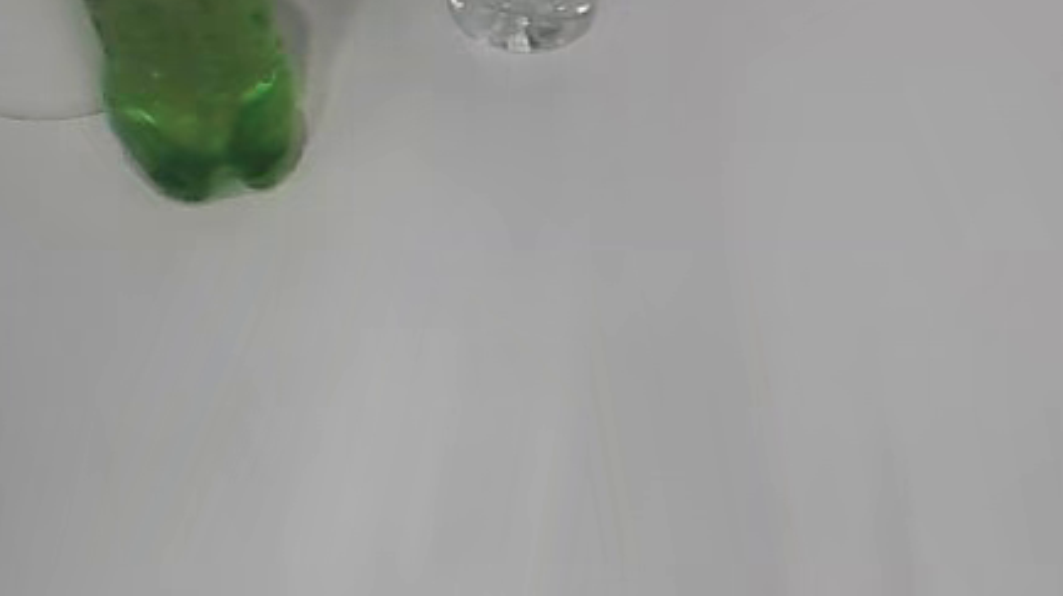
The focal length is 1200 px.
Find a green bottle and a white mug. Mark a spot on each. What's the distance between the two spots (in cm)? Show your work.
Green bottle: at (202, 89), depth: about 36.3 cm
White mug: at (11, 45), depth: about 38.6 cm
Gap in the image plane: about 7.1 cm
Depth gap = 38.6 - 36.3 = 2.3 cm
Distance = sqrt(gap in the image plane^2 + depth gap^2) = sqrt(7.1^2 + 2.3^2) = 7.5 cm
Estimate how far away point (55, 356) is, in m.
0.37
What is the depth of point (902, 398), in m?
0.38
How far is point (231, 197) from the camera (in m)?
0.41
